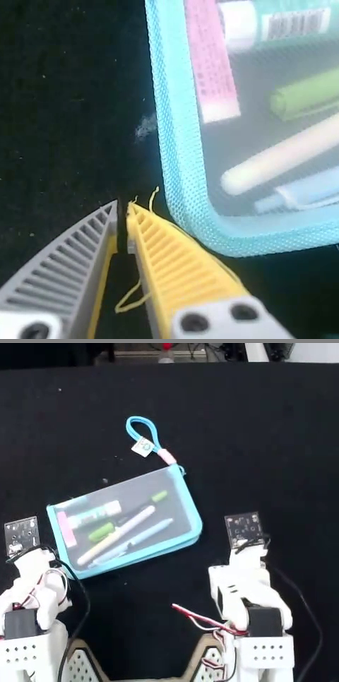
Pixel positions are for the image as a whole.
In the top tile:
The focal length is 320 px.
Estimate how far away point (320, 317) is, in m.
0.14
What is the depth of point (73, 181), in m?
0.14
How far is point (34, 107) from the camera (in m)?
0.14
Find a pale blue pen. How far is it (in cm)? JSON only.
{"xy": [331, 185], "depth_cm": 14.1}
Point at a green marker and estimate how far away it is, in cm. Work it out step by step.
Position in the image: (318, 89)
Edge pixels: (314, 75), (326, 109)
Span in pixels = √((326 - 314)² + (109 - 75)²) = 36 px
True span ≈ 1.6 cm
Depth = focal length · true span / span in pixels = 320 · 1.6 / 36 = 14.2 cm
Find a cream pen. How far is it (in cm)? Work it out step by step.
Position in the image: (303, 144)
Edge pixels: (301, 131), (314, 157)
Span in pixels = √((314 - 301)² + (157 - 131)²) = 29 px
True span ≈ 1.3 cm
Depth = focal length · true span / span in pixels = 320 · 1.3 / 29 = 14.3 cm
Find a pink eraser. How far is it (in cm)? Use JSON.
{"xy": [210, 58], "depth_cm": 13.9}
